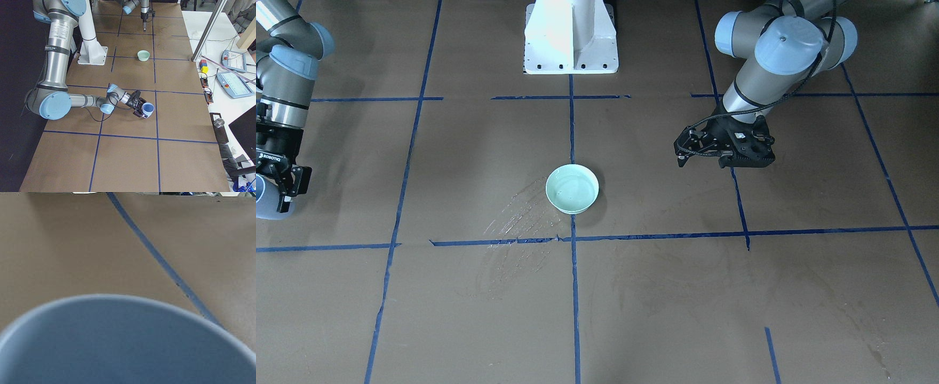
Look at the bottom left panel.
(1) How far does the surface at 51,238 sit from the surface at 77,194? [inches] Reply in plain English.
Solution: Going straight from the surface at 77,194 to the surface at 51,238 covers 6.1 in.
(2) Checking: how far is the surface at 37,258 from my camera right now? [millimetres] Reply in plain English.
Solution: The camera is separated from the surface at 37,258 by 411 mm.
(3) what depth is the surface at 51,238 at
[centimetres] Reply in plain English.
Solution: From the viewpoint of this photo, the surface at 51,238 is 45.4 cm away.
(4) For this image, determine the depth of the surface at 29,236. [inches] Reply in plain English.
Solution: The z-distance from the camera to the surface at 29,236 is 17.7 in.
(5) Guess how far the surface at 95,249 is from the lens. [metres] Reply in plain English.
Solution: From the lens, the surface at 95,249 is about 0.450 m away.
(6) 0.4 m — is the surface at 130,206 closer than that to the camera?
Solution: Nope
